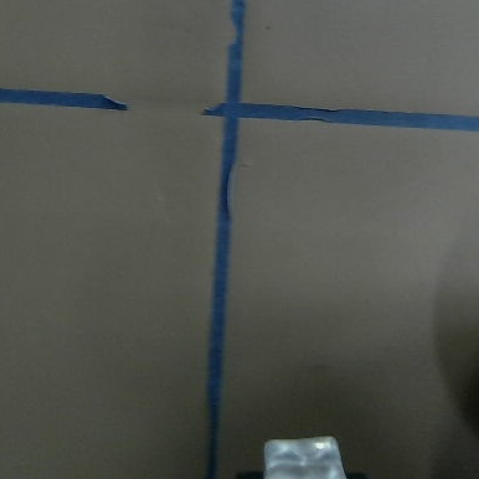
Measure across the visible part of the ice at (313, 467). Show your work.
True span: about 2.1 cm
Edges: (266, 467), (341, 467)
Span in pixels = 341 - 266 = 75 px
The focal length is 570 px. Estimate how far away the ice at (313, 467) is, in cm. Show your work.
Distance from the camera = focal length * true span / span in pixels = 570 * 2.1 / 75 = 16.0 cm
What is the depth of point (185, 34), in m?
0.40
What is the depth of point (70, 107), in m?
0.41
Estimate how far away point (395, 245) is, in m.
0.39
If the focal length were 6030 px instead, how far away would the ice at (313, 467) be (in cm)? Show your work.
Distance from the camera = focal length * true span / span in pixels = 6030 * 2.1 / 75 = 168.8 cm
